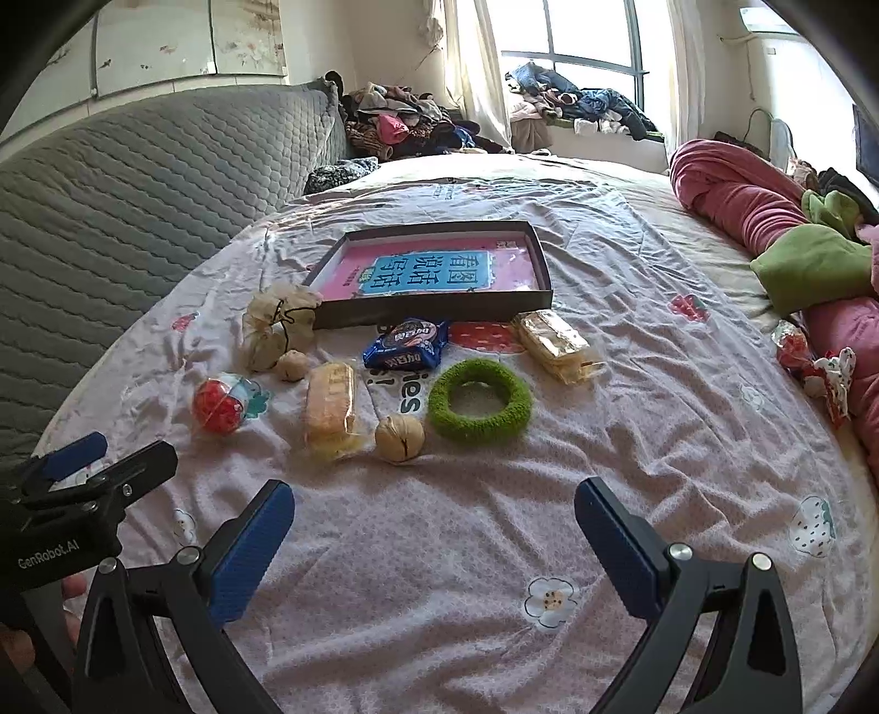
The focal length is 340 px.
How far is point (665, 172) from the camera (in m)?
1.89
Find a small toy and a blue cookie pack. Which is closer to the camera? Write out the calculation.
Small toy: pixel (398, 432), depth ≈ 21.3 cm
Blue cookie pack: pixel (413, 345), depth ≈ 29.1 cm
Compare the depths: 21.3 < 29.1
Closer: small toy
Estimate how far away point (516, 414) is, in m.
0.21
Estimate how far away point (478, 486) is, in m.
0.20
